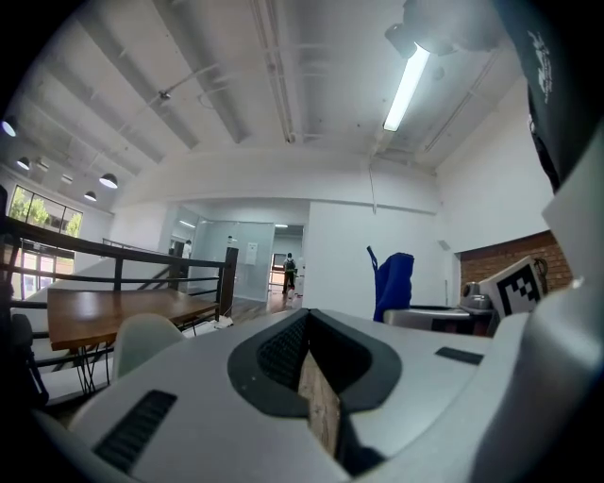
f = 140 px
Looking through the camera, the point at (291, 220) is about 4.15 m away.
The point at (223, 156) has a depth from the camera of 2.58 m.
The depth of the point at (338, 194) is 2.15 m.
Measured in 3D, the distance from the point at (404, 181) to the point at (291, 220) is 3.00 m.
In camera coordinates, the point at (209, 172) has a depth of 2.51 m.
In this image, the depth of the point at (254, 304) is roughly 3.44 m.
